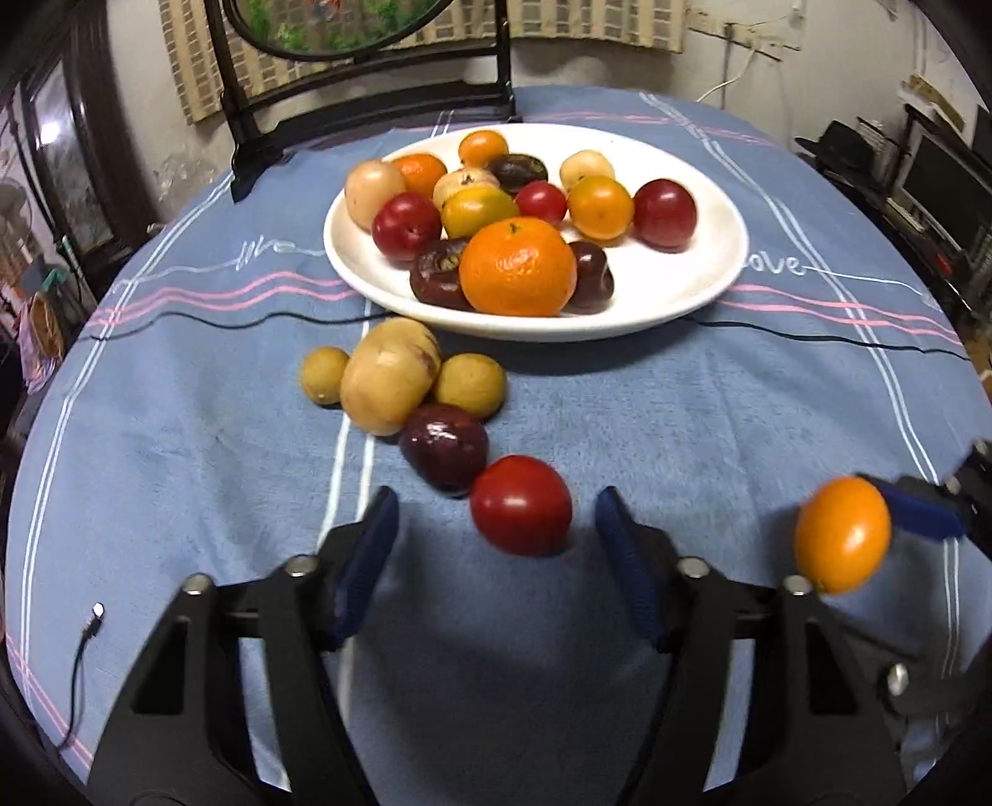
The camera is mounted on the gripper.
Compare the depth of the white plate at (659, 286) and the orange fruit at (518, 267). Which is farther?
the white plate
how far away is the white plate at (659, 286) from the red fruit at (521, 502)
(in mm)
139mm
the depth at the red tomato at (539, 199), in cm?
19.5cm
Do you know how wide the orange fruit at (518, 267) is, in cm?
4.3cm
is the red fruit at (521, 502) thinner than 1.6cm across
no
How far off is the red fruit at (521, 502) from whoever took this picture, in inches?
4.2in
